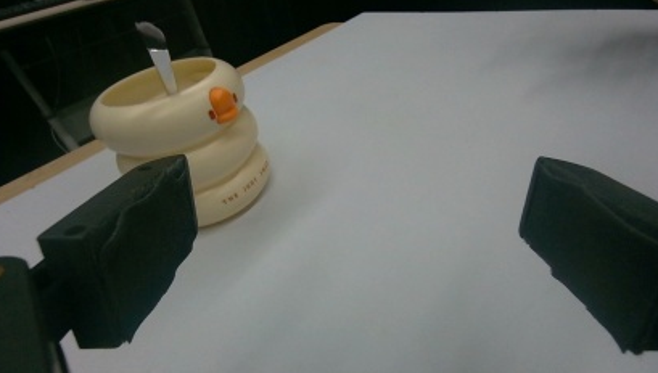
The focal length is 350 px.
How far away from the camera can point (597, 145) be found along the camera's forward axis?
0.836 feet

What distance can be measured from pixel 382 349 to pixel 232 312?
8.7 centimetres

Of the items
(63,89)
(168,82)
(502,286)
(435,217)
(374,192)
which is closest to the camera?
(502,286)

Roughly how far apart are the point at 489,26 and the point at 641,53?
0.194 meters

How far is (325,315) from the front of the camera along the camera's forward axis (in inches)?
7.37

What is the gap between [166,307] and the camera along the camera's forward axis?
211 mm

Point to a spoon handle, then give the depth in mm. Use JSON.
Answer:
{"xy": [158, 57], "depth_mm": 187}

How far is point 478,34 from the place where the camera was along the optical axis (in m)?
0.481

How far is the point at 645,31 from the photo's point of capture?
0.398 meters

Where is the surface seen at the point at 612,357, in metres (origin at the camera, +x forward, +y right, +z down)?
(0.147, 0.121, 0.073)

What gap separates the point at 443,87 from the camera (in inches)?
14.67

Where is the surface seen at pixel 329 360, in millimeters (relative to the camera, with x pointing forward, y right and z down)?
(168, 0, 84)

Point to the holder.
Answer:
(185,150)

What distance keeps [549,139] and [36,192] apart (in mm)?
483

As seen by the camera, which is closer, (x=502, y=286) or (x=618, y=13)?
(x=502, y=286)

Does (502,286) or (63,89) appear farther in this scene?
(63,89)

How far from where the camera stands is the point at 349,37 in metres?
0.575

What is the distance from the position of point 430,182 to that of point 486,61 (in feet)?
0.771

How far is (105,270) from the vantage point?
0.062 meters
